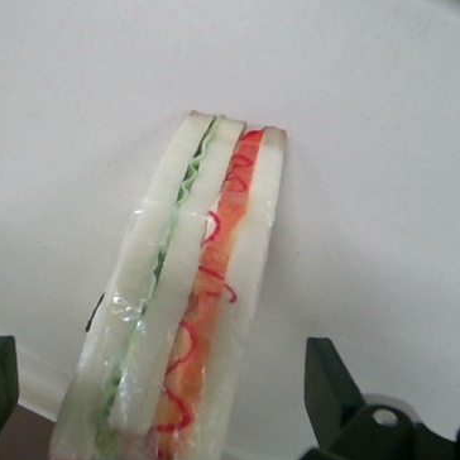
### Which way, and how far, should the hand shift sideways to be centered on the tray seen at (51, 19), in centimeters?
left: 5.8

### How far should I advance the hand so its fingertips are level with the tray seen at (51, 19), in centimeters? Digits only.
8.6

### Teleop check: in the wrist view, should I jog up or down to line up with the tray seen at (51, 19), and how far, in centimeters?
up: 11.8

